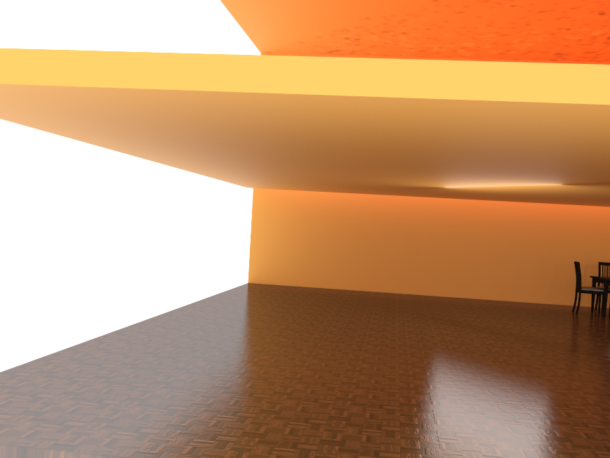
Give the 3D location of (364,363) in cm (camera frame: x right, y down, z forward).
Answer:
(50, 113, 519)

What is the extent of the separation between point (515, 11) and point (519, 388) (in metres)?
5.80

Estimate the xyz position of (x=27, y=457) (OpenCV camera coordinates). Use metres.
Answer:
(-1.32, 1.08, 2.98)

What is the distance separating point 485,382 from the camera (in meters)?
4.74

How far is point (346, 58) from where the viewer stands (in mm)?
2757

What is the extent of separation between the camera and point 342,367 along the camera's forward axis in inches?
197

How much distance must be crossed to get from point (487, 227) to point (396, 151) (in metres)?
6.72

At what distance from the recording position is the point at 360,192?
33.5 feet

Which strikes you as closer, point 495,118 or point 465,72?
point 465,72

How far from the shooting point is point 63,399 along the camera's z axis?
12.4 ft

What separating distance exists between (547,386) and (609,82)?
9.36 feet

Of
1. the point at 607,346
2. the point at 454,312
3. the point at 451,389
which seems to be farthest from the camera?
the point at 454,312

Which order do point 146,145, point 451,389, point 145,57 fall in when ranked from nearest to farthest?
1. point 145,57
2. point 451,389
3. point 146,145

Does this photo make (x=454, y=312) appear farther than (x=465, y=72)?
Yes

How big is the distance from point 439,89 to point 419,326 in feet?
16.4

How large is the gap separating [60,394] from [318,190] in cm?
709

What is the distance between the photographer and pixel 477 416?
3.83 metres

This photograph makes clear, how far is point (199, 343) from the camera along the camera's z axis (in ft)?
18.5

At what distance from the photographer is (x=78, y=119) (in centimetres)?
401

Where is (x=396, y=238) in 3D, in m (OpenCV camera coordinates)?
(1.64, 0.17, 11.03)

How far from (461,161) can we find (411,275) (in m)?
6.22

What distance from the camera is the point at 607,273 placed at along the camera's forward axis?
10024 millimetres

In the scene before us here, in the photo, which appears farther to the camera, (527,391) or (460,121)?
(527,391)
